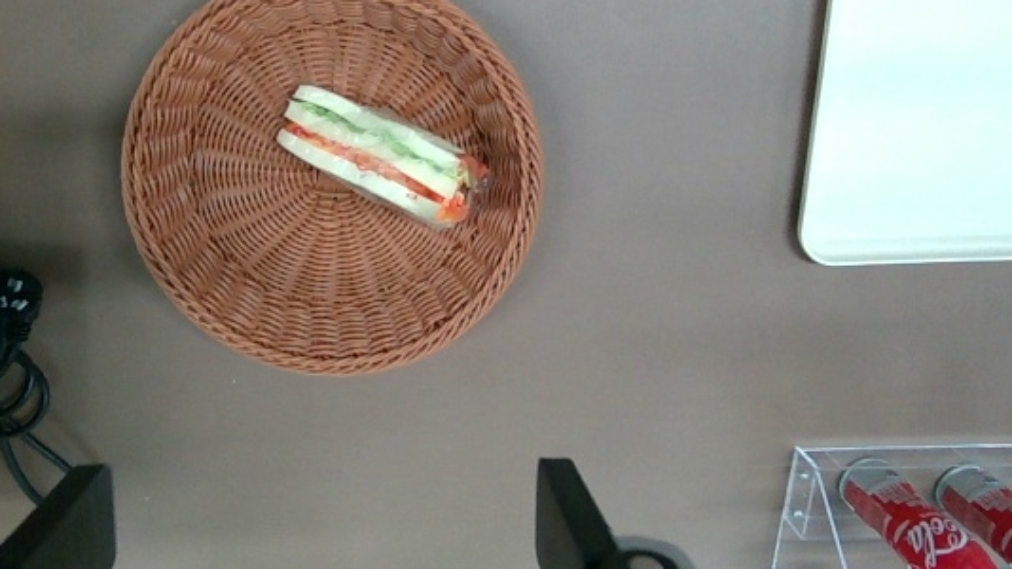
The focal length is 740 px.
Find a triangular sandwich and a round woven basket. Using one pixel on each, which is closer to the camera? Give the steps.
Triangular sandwich: pixel (381, 154), depth ≈ 47.4 cm
Round woven basket: pixel (196, 232), depth ≈ 55.1 cm
Compare the depths: 47.4 < 55.1
Answer: triangular sandwich
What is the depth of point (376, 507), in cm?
64.8
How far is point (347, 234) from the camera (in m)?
0.566
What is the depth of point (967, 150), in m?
0.597
